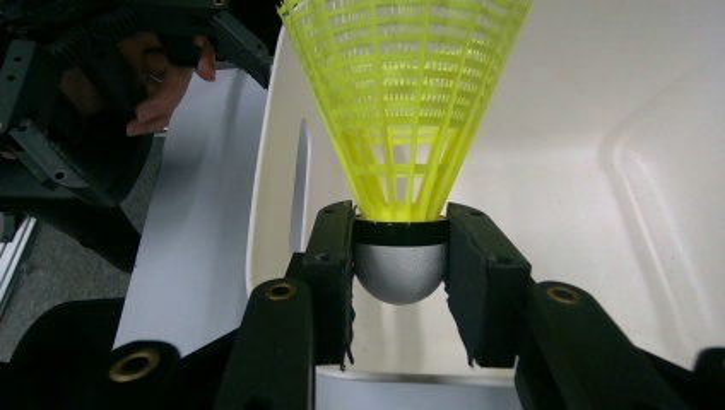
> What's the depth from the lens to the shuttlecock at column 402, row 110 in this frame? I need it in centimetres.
That's 8.2 cm.
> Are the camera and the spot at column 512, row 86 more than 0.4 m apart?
no
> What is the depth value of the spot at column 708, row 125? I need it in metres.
That's 0.227 m.
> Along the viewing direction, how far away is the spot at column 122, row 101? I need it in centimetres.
Close to 23.5 cm.
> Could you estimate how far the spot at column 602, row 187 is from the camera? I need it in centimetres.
Close to 27.6 cm.
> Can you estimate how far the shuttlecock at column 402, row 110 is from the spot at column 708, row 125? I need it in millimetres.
My estimate is 252 mm.
